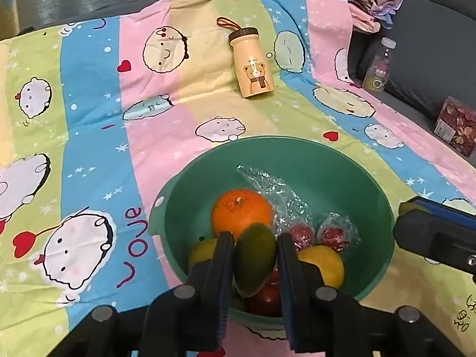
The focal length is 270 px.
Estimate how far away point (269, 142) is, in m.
0.303
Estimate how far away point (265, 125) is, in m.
0.463
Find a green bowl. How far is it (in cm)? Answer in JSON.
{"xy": [323, 175], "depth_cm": 30.2}
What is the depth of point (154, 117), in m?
0.468
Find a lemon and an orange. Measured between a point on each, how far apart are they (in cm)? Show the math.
Lemon: pixel (320, 255), depth ~ 22.5 cm
Orange: pixel (236, 209), depth ~ 26.1 cm
Difference in the image plane ~ 8.3 cm
Depth difference = 26.1 - 22.5 = 3.6 cm
Distance = sqrt(difference in the image plane**2 + depth difference**2) = sqrt(8.3**2 + 3.6**2) = 9.0 cm
